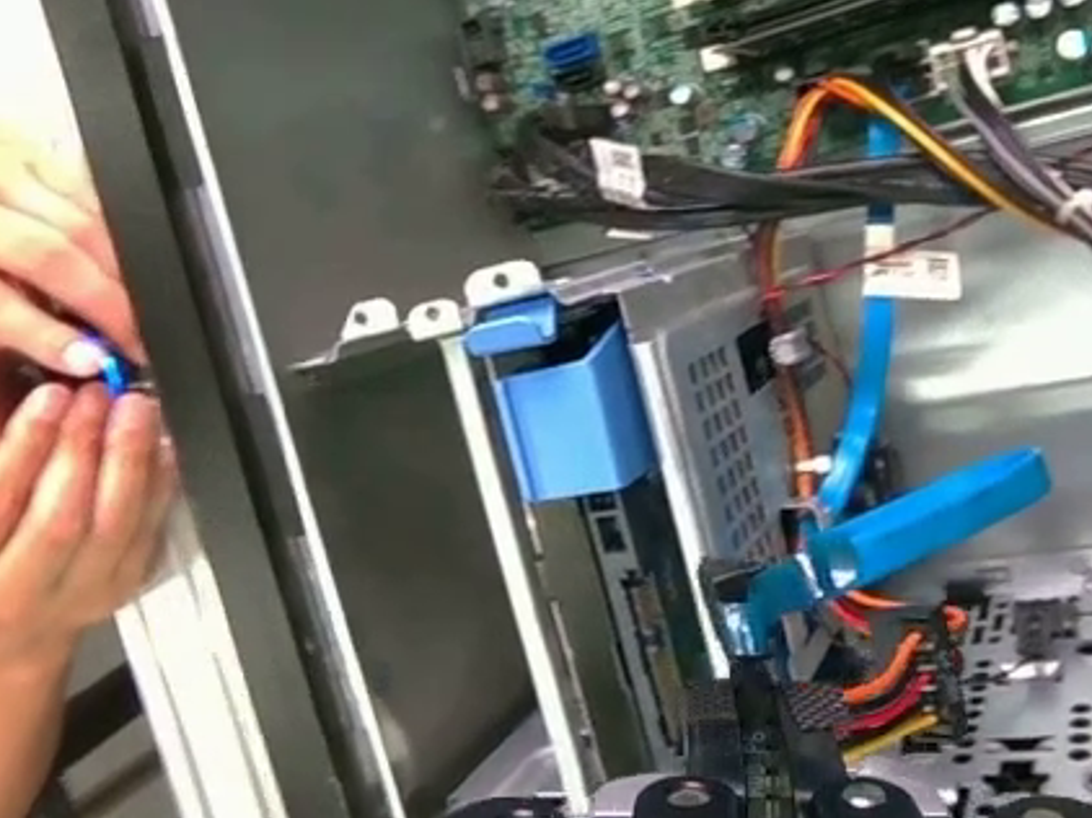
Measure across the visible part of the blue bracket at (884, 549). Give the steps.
True size ~ 1.2 cm
Edge pixels: (864, 514), (896, 570)
Size in pixels = sqrt((896 - 864)**2 + (570 - 514)**2) = 64 px
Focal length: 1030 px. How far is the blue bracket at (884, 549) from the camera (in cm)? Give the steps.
Depth = focal length * true size / size in pixels = 1030 * 1.2 / 64 = 19.3 cm
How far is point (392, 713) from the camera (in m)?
0.25
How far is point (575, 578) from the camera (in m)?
0.21
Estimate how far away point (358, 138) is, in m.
0.28
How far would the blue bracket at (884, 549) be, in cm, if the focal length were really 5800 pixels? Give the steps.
Depth = focal length * true size / size in pixels = 5800 * 1.2 / 64 = 108.8 cm
